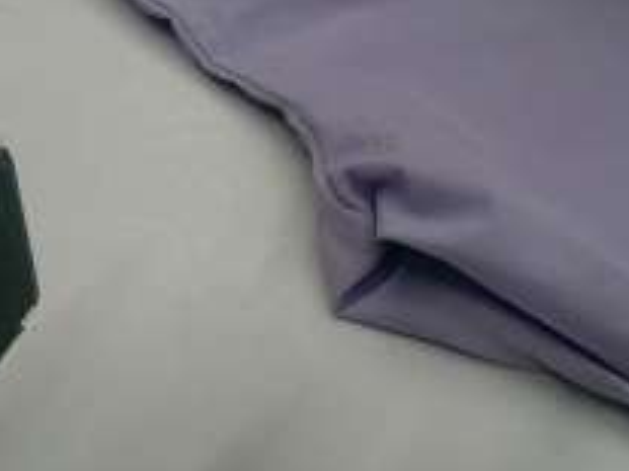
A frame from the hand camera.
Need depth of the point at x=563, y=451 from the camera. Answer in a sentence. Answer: I'd estimate 12.8 cm.
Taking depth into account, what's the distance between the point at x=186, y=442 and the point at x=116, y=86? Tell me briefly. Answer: About 11.8 cm, straight-line.
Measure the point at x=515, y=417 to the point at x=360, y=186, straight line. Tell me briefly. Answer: Just about 5.9 cm.
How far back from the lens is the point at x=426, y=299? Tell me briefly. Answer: 14.6 cm or so.
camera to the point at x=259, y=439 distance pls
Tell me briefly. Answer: Around 12.6 cm.
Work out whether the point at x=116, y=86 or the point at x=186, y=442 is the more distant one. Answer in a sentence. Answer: The point at x=116, y=86 is the farther one.
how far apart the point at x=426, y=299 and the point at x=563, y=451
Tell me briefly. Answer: Just about 4.1 cm.
